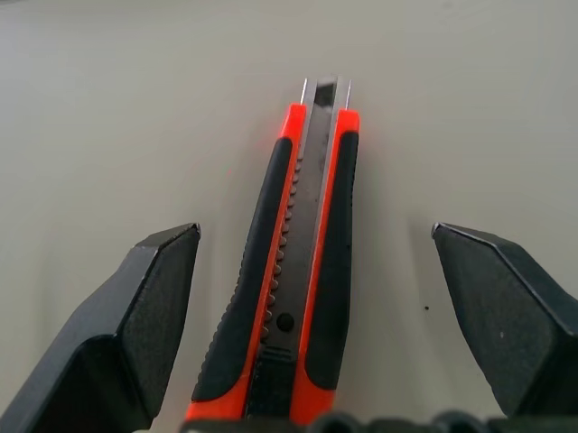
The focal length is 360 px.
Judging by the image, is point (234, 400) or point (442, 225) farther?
point (442, 225)

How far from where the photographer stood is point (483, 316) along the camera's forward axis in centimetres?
7.8

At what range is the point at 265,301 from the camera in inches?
3.65

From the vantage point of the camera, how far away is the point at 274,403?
81mm

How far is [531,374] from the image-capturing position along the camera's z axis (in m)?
0.06

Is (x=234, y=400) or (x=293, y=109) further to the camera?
(x=293, y=109)

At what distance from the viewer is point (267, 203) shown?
0.11 metres

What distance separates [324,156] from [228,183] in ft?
0.12

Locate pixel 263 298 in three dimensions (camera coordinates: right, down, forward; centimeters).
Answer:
(-0.7, 2.1, 9.3)

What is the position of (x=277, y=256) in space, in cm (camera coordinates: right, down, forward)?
(-0.3, 1.1, 10.3)

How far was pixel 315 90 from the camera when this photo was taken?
136 millimetres

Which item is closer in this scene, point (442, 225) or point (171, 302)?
point (171, 302)

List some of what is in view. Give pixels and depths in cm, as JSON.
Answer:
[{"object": "knife", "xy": [298, 271], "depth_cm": 10.1}]

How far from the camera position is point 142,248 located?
0.244 feet

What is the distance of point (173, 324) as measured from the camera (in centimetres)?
7.9

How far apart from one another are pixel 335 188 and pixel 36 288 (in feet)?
0.34

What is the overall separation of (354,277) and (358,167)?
42 millimetres
